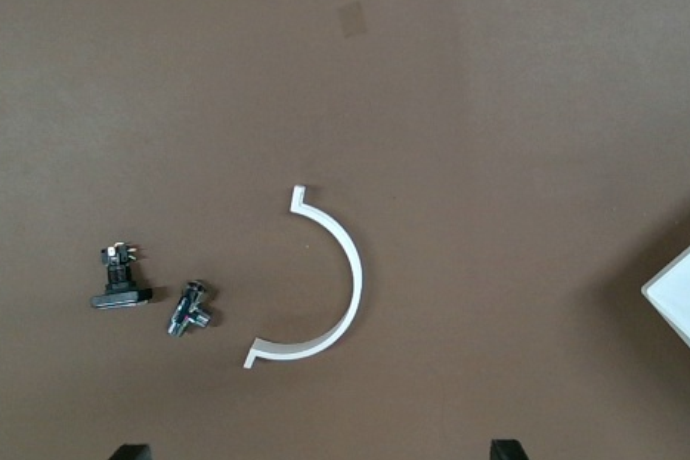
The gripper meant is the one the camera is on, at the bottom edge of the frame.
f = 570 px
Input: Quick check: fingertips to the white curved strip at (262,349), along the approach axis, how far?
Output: About 16.6 inches.
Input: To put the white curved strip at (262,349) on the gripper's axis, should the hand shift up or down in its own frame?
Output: Down.
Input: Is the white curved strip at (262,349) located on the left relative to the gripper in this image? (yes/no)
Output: Yes
